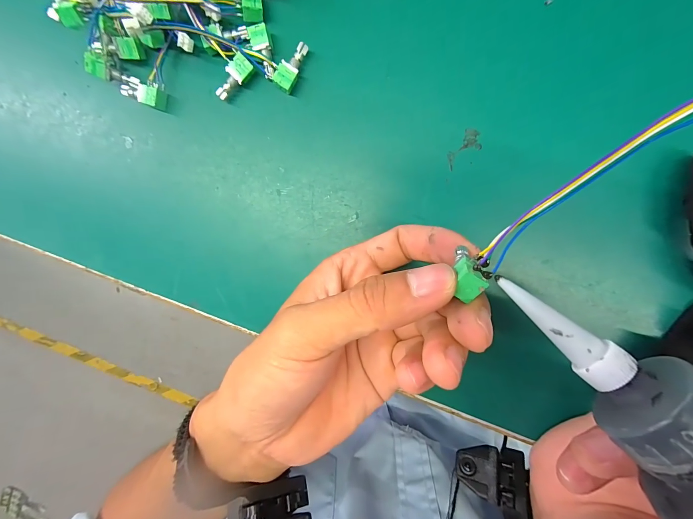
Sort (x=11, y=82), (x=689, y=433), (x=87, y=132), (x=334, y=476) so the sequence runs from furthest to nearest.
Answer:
(x=87, y=132) → (x=11, y=82) → (x=334, y=476) → (x=689, y=433)

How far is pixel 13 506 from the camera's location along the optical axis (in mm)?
1171

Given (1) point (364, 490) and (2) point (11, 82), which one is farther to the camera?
(2) point (11, 82)

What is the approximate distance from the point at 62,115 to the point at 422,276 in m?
0.696

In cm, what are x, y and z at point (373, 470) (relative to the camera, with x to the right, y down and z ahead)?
(2.2, 17.8, 24.6)

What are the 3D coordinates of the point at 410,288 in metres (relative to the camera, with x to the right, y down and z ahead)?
(0.024, 0.010, 0.107)

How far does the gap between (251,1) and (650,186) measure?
25.2cm

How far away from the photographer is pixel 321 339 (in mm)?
113

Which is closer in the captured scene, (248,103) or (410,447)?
(248,103)

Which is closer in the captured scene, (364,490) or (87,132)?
(364,490)

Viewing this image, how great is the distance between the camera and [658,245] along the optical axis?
0.533ft

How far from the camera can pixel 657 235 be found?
0.163 metres

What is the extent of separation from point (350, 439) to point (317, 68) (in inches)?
12.58

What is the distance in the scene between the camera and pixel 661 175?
0.163 m

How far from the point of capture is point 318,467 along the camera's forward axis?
0.873 ft

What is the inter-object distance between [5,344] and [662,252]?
2.139 m

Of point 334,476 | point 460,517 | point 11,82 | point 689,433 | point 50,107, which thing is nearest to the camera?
point 689,433

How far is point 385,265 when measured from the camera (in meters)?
0.159

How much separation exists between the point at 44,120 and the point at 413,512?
73.5cm

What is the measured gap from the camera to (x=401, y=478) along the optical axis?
0.239 m

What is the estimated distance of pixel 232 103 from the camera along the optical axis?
19.2cm

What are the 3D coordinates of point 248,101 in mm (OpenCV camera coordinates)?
(-64, -103, 190)

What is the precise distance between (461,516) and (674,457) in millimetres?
196
